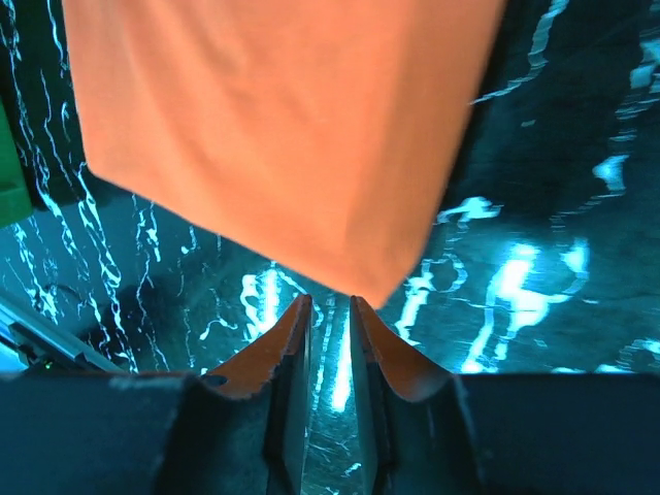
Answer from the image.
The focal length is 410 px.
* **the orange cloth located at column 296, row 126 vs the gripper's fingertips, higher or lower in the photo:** higher
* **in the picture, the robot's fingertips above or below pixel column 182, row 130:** below
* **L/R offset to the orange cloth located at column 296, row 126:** left by 0.5 inches
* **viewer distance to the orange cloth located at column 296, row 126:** 6.3 inches
